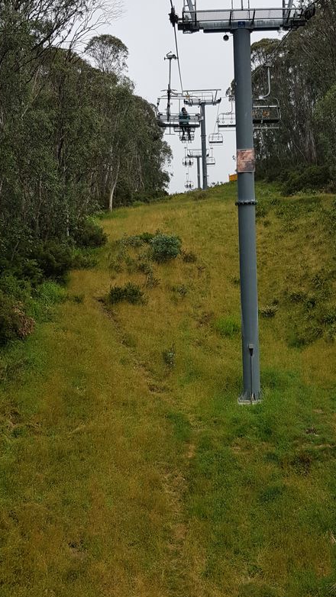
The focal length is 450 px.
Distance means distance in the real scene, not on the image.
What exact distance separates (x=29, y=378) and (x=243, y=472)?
5.78 meters

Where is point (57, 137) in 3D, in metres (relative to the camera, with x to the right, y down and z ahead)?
(-5.14, -7.55, 21.44)

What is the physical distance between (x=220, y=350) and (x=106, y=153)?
25.7 m

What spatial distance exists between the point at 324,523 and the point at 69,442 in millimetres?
5118

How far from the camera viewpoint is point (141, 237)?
21.9m

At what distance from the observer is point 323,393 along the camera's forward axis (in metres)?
10.7

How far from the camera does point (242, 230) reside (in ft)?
33.8

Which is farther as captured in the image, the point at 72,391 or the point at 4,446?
the point at 72,391

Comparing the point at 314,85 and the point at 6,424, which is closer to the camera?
the point at 6,424

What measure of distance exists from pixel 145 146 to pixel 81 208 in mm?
31267

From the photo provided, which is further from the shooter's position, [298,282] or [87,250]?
[87,250]

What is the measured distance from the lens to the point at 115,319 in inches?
603

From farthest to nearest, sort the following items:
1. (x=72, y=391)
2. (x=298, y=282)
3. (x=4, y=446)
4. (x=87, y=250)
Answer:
1. (x=87, y=250)
2. (x=298, y=282)
3. (x=72, y=391)
4. (x=4, y=446)

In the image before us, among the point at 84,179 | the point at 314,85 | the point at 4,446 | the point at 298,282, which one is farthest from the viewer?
the point at 314,85

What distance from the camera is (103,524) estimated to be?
742 cm

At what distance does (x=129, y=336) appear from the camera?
559 inches

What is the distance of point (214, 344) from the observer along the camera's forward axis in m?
13.8

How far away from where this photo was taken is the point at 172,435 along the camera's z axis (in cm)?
995

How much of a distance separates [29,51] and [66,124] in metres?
4.68

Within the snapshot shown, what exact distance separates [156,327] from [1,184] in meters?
8.38

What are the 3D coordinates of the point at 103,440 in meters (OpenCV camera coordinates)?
(-1.34, 2.99, 9.45)

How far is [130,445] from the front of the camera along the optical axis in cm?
947

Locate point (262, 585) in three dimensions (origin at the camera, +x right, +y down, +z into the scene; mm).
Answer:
(1354, 4124, 6301)
